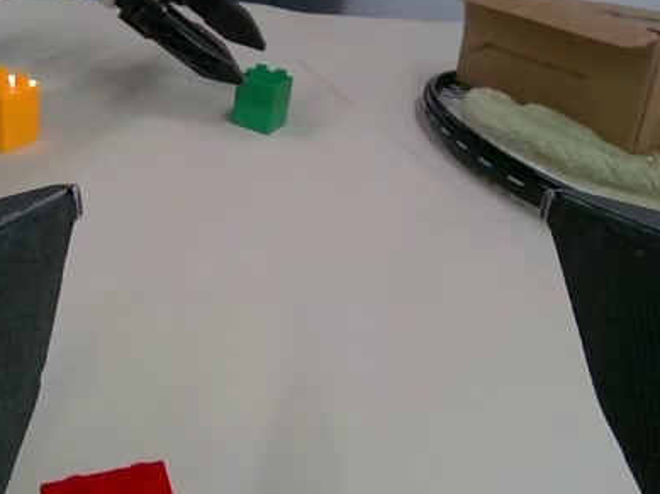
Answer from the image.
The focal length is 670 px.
Q1. If a finger tracing straight across the picture must touch the green cube at (263, 99) before the small yellow-orange studded plastic brick at (2, 101), does it start from the left or right?
A1. right

Q2. If the robot grabbed the green cube at (263, 99) when it meant to grab the small yellow-orange studded plastic brick at (2, 101), did it err to the left or right?
A2. right

